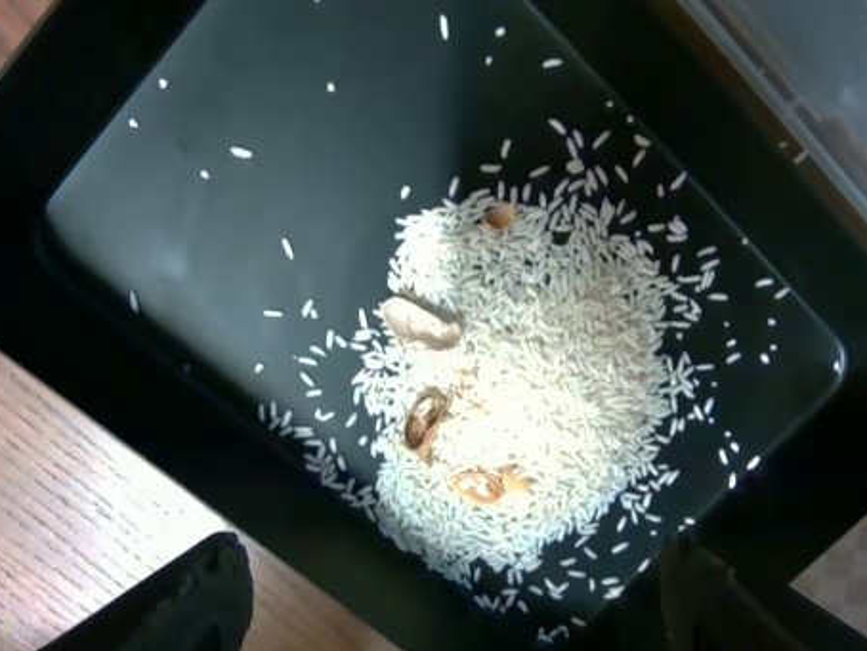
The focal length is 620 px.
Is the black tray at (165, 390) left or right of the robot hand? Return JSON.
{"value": "left"}

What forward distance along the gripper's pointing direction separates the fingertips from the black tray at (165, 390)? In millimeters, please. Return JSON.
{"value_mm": 107}

